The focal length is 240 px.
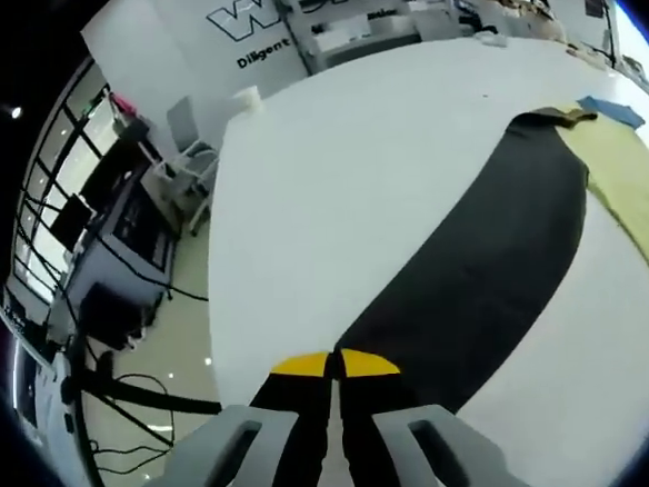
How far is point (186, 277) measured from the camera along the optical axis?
155.8 centimetres

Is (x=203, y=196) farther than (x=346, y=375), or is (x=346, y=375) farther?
(x=203, y=196)

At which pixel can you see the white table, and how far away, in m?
(356, 166), 0.270 m

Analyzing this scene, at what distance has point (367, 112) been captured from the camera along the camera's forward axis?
0.348 metres

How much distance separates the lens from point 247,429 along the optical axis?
51 millimetres

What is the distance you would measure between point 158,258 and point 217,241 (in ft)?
5.756

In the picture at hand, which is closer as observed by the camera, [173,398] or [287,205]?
[287,205]

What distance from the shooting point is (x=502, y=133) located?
0.212 metres

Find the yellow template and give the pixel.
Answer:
(645, 200)

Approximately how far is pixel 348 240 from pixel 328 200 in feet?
0.203

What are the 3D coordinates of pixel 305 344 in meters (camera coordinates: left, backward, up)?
(0.016, -0.171, -0.077)

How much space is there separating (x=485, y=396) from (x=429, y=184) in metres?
0.193

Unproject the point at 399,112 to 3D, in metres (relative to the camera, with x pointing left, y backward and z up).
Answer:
(-0.114, -0.314, 0.204)

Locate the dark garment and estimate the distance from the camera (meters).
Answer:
[489,257], 0.140 meters

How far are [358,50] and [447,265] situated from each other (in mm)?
2546

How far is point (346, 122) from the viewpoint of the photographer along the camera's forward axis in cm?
35.0

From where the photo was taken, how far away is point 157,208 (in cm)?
165.3

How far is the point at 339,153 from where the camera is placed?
29.9cm

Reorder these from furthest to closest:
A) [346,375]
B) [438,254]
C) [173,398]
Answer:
[173,398] → [438,254] → [346,375]

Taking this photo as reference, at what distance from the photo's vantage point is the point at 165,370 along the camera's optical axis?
1143mm
